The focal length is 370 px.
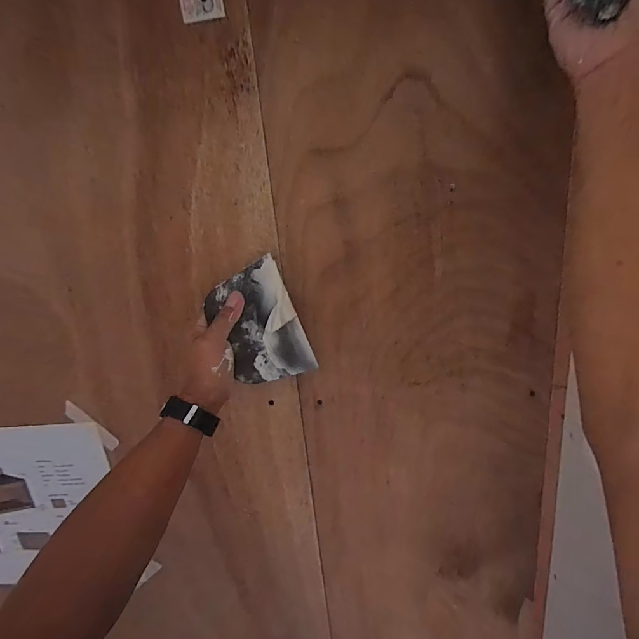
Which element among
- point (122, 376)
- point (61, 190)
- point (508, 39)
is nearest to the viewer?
point (508, 39)

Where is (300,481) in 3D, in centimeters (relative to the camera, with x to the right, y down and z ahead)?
(-2.7, 24.5, 55.9)

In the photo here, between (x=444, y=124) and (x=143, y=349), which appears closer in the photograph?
(x=444, y=124)

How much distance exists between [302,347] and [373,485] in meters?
0.250

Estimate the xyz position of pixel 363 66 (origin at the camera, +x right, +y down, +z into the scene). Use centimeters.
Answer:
(4.6, -26.7, 38.3)

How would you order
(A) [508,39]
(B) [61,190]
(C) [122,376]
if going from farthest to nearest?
1. (C) [122,376]
2. (B) [61,190]
3. (A) [508,39]

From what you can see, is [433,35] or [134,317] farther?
[134,317]

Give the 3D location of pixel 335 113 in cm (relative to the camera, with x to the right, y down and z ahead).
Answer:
(1.8, -22.7, 40.2)

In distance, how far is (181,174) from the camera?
443 mm

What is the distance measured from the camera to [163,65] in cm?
41.3

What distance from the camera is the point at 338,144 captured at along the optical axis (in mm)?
415

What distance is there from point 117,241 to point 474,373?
49.3 centimetres

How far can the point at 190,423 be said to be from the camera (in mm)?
397

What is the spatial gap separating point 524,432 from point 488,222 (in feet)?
0.972

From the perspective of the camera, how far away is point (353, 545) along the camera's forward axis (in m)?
0.581

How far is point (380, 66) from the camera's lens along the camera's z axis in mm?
383

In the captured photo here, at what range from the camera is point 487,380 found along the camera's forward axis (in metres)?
0.480

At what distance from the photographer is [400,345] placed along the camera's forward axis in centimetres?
47.7

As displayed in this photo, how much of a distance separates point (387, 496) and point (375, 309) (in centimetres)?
28.9

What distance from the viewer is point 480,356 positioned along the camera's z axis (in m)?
0.468

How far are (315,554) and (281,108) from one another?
2.104 feet

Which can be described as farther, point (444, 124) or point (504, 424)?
point (504, 424)

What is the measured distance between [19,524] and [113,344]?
391mm
